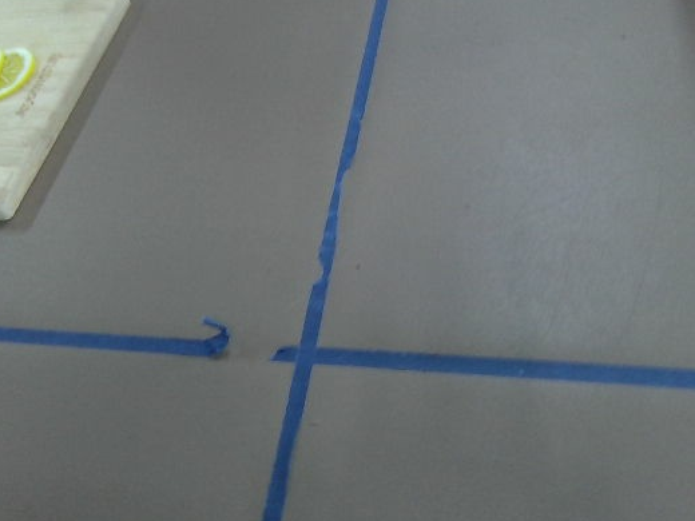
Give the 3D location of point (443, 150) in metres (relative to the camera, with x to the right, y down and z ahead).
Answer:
(0.062, -0.071, 0.398)

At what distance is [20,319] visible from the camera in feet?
1.288

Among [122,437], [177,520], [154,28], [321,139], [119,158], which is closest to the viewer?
[177,520]

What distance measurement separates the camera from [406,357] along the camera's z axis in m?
0.327

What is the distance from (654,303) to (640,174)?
0.280ft

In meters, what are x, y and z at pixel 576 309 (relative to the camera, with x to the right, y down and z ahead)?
(0.120, 0.026, 0.322)

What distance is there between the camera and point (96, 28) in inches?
20.40

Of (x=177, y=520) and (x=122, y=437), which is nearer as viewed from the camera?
(x=177, y=520)

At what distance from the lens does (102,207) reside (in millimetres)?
431

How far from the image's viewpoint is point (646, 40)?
413 mm

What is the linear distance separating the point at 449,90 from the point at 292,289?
0.180 m

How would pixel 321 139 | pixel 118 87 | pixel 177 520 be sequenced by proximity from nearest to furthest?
pixel 177 520, pixel 321 139, pixel 118 87

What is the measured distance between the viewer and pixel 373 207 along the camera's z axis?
0.385 m

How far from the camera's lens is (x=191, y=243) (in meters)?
0.398

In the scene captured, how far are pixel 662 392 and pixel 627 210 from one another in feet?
0.353

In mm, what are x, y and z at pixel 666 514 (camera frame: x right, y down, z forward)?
(138, 111, 264)

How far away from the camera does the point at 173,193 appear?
1.395ft

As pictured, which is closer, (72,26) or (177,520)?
(177,520)

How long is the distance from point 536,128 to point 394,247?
12.2cm

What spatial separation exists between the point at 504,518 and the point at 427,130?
244 millimetres

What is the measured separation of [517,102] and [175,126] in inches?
9.67

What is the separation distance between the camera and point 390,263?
0.360 meters

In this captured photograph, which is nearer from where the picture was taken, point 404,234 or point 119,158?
point 404,234
